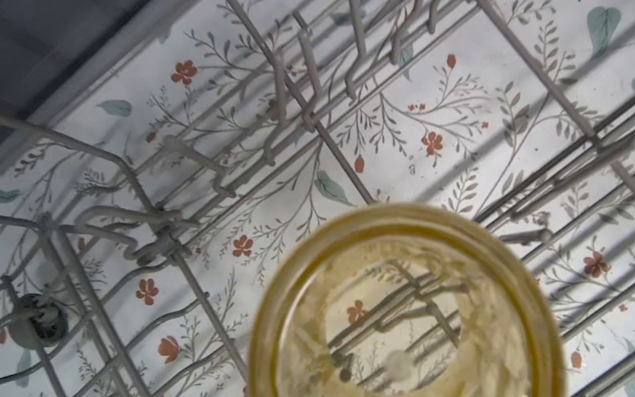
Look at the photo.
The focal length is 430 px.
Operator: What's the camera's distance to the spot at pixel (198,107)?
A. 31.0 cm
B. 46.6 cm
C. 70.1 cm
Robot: A. 31.0 cm
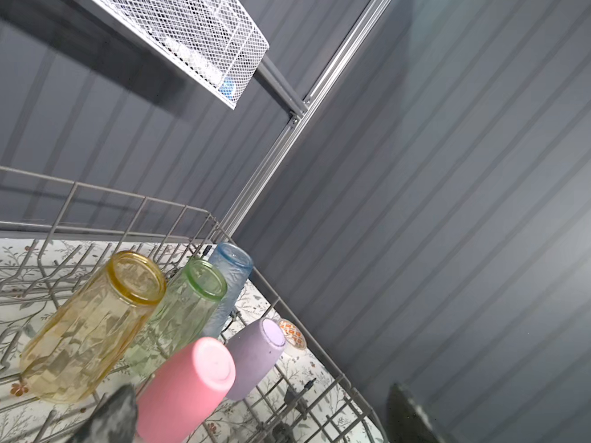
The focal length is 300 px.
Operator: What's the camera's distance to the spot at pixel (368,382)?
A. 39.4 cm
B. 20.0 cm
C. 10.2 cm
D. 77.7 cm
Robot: D. 77.7 cm
